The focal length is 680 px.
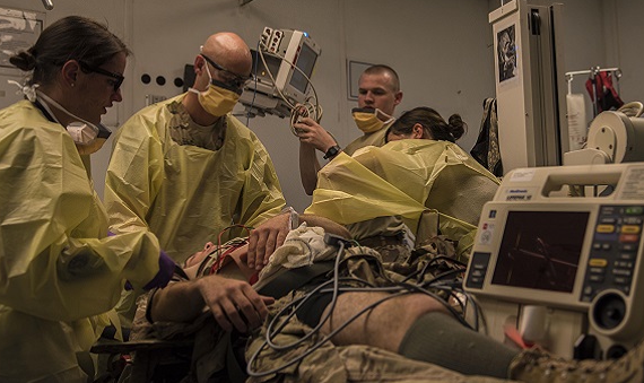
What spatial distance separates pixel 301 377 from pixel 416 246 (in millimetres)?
991

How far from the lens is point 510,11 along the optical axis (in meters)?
1.64

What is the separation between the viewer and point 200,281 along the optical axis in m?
1.60

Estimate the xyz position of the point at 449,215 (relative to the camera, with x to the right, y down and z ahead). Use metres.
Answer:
(0.43, 0.08, 2.32)

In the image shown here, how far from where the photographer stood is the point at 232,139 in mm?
2762

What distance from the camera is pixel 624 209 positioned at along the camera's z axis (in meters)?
1.12

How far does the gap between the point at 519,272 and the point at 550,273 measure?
0.06 metres

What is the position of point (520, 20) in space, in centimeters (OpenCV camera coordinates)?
(46, -40, 161)

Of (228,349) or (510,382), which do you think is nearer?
(510,382)

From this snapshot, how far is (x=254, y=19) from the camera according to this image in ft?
13.6

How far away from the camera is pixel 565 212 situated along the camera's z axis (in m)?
1.21

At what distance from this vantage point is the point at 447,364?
1.09 m

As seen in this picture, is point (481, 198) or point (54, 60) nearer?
point (54, 60)

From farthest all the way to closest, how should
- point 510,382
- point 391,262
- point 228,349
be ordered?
point 391,262 → point 228,349 → point 510,382

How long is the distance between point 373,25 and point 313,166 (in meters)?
1.80

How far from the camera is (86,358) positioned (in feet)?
5.73

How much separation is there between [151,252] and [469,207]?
1175mm

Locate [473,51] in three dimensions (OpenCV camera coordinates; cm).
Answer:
(117, -108, 528)

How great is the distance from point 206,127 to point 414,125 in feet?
2.72

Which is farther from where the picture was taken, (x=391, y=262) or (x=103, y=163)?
(x=103, y=163)

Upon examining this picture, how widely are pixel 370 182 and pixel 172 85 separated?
2041 millimetres

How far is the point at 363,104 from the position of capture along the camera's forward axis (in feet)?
11.6

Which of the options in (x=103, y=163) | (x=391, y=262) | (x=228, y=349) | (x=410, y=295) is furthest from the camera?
(x=103, y=163)
